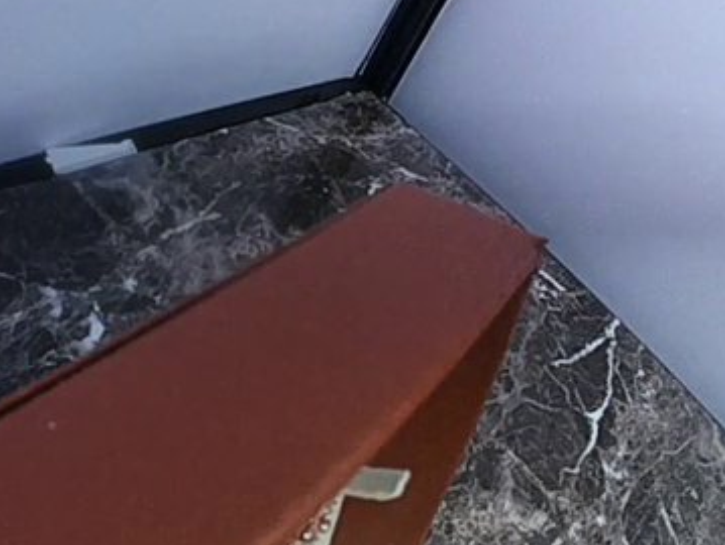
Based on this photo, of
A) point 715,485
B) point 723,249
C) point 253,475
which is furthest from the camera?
point 723,249

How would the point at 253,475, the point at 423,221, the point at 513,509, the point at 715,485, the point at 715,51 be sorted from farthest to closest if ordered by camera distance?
the point at 715,51, the point at 715,485, the point at 513,509, the point at 423,221, the point at 253,475

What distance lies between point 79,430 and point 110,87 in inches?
15.45

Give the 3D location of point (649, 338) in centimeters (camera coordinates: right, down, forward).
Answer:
(26.9, 6.4, 61.4)

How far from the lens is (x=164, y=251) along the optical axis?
1.204 ft

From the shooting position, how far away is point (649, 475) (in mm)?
437

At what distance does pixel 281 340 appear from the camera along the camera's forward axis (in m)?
0.08

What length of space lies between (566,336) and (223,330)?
45.3cm

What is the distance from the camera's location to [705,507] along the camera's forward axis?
444 mm

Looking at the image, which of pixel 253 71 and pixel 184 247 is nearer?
pixel 184 247

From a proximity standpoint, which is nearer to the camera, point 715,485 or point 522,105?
point 715,485

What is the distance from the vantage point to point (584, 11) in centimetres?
55.4

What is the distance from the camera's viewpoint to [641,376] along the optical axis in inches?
20.14

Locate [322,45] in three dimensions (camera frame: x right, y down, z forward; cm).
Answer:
(-3.2, -19.4, 57.2)

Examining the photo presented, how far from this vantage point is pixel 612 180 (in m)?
0.59

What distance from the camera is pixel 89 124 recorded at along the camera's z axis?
413 mm

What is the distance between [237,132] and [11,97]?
6.73 inches

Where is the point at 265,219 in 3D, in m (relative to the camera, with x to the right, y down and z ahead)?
(-0.060, -0.033, 0.425)

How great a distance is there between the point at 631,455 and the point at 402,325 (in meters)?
0.42

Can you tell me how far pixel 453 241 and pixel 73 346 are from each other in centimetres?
25.1

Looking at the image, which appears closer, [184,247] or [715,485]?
[184,247]

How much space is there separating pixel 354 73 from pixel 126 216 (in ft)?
1.17

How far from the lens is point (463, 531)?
338 mm
